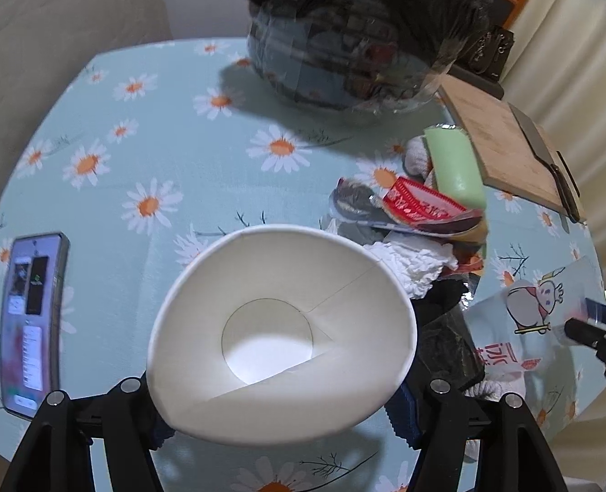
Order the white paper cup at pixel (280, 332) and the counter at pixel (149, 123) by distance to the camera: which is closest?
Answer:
The white paper cup.
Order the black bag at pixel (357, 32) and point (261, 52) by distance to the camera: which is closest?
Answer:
The black bag at pixel (357, 32).
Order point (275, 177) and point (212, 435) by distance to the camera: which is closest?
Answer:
Point (212, 435).
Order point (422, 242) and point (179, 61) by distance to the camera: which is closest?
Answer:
Point (422, 242).
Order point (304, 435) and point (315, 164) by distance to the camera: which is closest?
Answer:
Point (304, 435).
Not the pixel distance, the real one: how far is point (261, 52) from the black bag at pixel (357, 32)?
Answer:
Approximately 107 mm.
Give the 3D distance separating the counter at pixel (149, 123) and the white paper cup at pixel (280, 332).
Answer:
Approximately 265 mm.
